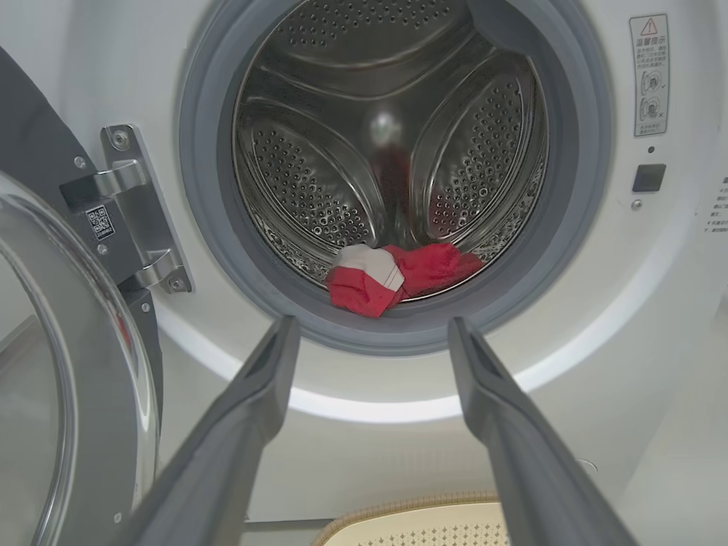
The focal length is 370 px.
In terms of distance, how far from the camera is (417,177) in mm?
577

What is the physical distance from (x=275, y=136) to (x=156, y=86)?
32.4 centimetres

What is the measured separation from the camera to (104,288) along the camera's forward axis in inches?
8.75

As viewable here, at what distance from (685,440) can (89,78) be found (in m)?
0.86

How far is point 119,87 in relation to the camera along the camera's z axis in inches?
9.89

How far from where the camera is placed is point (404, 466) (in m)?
0.42

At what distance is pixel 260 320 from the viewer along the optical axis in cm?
35.3

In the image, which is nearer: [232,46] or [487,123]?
[232,46]

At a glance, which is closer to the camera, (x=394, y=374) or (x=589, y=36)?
(x=589, y=36)

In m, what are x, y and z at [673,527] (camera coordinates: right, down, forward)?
(0.404, 0.335, 0.458)

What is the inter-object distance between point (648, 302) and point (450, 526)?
0.983ft

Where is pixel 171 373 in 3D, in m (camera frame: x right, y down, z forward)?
(-0.181, 0.095, 0.360)

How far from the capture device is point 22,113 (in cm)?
19.3

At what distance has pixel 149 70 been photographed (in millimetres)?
247

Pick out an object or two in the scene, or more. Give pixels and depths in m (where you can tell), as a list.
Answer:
- white washing machine [685, 319]: 0.317 m
- empty cream basket [418, 527]

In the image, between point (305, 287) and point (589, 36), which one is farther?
point (305, 287)

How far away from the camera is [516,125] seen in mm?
533

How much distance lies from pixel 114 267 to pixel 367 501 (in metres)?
0.39
